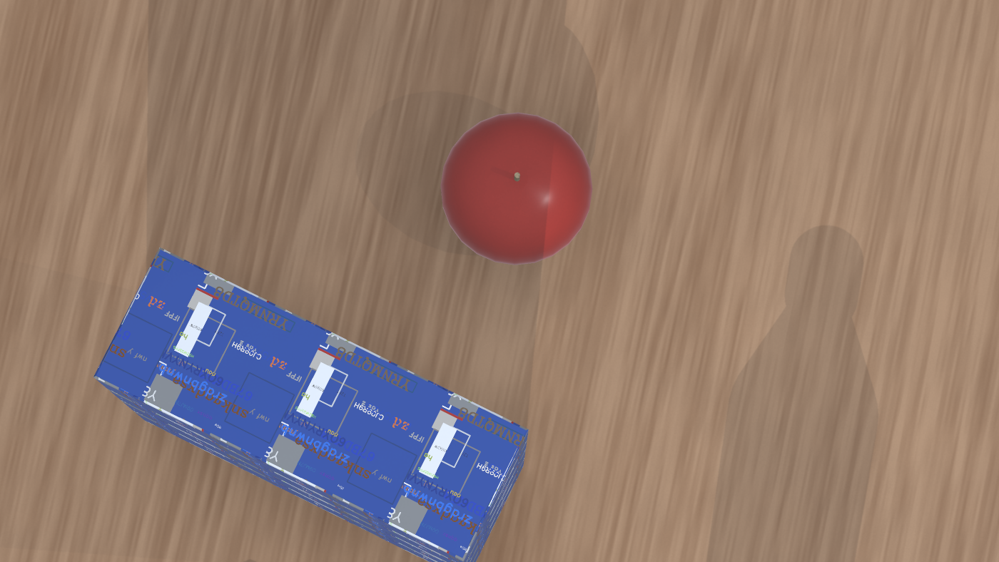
> The point at (x=242, y=68) closer than the box at (x=312, y=412)?
no
> So is the point at (x=536, y=152) further from the camera than 0.7 meters, would you say?
yes
> how about the point at (x=144, y=250), is it farther than 3 meters from the camera
no
> the camera and the point at (x=1, y=44) more than 3.5 meters apart?
no
> Depth of the point at (x=51, y=493) from the viewer? Tell me briefly.
Roughly 1.65 meters from the viewpoint.
